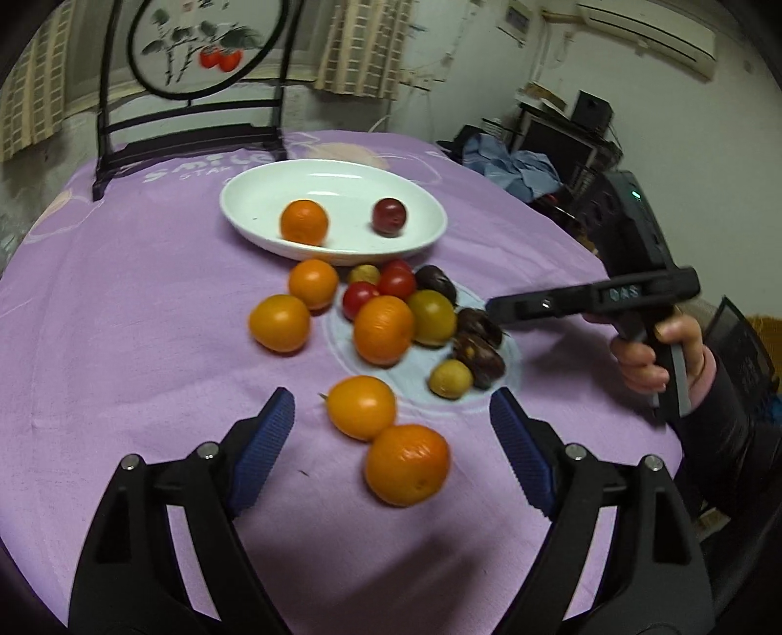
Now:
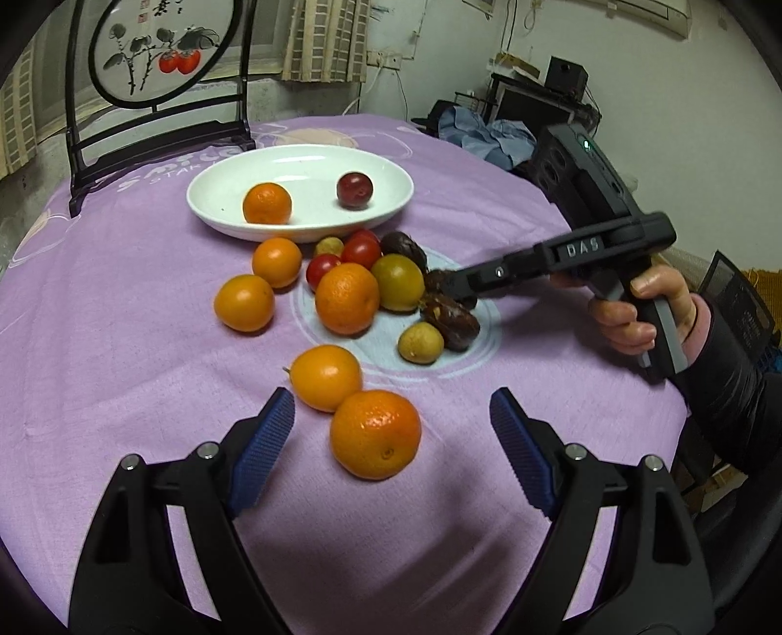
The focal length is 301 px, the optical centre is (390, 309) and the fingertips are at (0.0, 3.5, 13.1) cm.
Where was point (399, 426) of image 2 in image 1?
[434, 459]
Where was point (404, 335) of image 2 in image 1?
[436, 371]
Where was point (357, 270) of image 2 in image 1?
[397, 304]
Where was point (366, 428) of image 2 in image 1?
[406, 461]
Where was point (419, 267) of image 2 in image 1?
[452, 305]
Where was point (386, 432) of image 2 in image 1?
[423, 465]
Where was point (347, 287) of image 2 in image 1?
[387, 320]
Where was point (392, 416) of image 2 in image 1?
[430, 451]
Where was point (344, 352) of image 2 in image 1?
[381, 384]
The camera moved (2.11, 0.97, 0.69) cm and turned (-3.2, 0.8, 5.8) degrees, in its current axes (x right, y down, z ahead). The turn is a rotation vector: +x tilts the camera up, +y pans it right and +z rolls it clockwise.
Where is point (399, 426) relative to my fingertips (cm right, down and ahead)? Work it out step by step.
Match in image 1: (434, 459)
Lens distortion: too large to triangulate
Estimated depth ~ 12.4 cm
Right of the camera ~ 0.4 cm
Down from the camera ~ 5.1 cm
Offset = (right, down, depth) - fingertips = (0.4, 5.1, 12.4) - (0.0, 3.5, 13.1) = (0.4, 1.6, -0.7) cm
Is that point where the fingertips would close? maybe
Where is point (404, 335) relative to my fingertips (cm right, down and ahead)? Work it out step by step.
Match in image 1: (436, 371)
Lens distortion: small
With the camera's turn undone = (436, 371) rotated by (3.2, -0.8, -5.8) degrees = (436, 349)
Parallax in x = 436 - 404 = 32 px
Pixels from centre = 436 - 390 = 46 px
Depth = (focal length * move right - pixels from centre * move ahead) / parallax = (301 * 2.11 - 46 * 0.69) / 32 = (635.11 - 31.74) / 32 = 603.37 / 32 = 18.9 cm
Right of the camera = (x - centre x) * depth / focal length = (404 - 390) * 18.9 / 301 = 0.9 cm
Down from the camera = (y - centre y) * depth / focal length = (335 - 309) * 18.9 / 301 = 1.6 cm
Offset = (right, down, depth) - fingertips = (0.9, 1.6, 18.9) - (0.0, 3.5, 13.1) = (0.9, -1.9, 5.8) cm
Is that point where the fingertips would close? no
